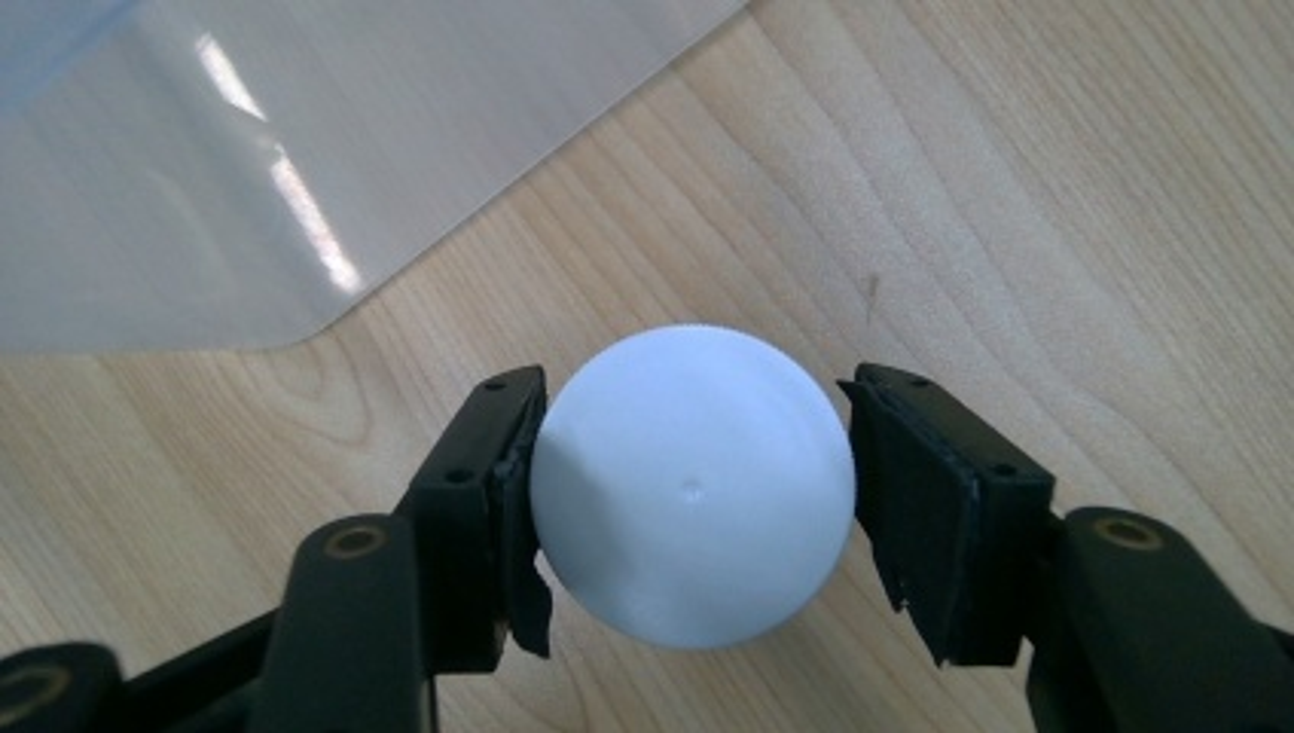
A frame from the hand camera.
1. gripper aperture needed for the white ball at column 694, row 465 in cm?
3.4 centimetres
